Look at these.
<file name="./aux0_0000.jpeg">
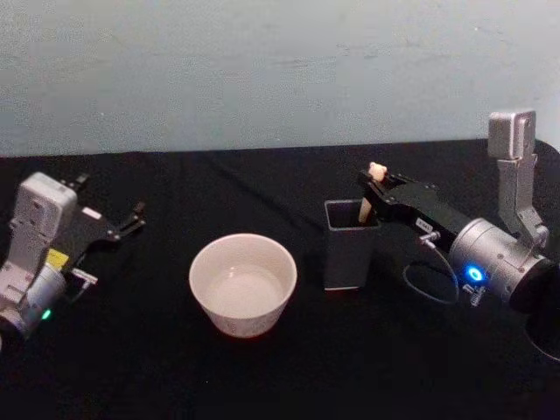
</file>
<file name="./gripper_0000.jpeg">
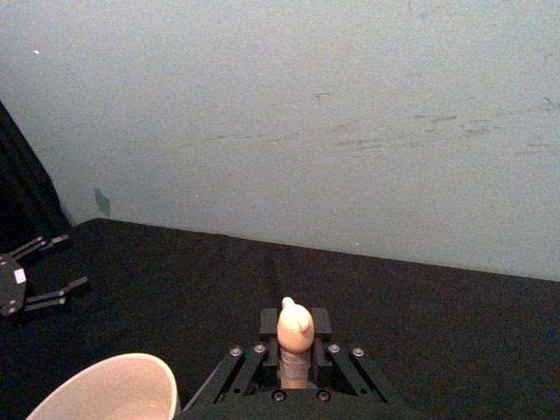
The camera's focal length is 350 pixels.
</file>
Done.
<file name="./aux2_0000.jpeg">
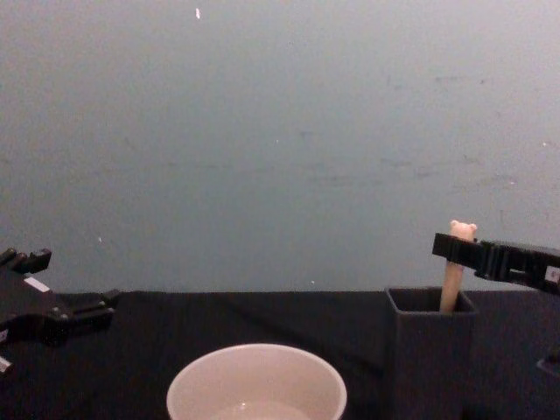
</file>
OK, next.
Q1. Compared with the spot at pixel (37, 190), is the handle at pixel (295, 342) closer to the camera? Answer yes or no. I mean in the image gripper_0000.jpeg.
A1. yes

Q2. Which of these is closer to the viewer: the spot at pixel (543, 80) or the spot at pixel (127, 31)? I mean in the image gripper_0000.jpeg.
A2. the spot at pixel (543, 80)

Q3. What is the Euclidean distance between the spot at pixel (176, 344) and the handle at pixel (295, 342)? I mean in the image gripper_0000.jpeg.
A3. 30.8 centimeters

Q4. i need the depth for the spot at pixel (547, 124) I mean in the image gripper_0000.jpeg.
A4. 29.7 centimeters

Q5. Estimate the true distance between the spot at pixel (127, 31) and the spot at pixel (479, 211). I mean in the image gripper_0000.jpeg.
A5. 51.9 centimeters

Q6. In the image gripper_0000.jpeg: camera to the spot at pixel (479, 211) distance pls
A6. 36.3 centimeters

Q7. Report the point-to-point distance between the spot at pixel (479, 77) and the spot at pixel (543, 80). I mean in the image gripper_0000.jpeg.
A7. 4.7 centimeters

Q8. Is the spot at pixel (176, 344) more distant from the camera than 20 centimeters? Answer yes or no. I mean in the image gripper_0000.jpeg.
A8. yes

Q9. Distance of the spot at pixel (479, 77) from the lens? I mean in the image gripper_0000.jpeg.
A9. 30.5 centimeters

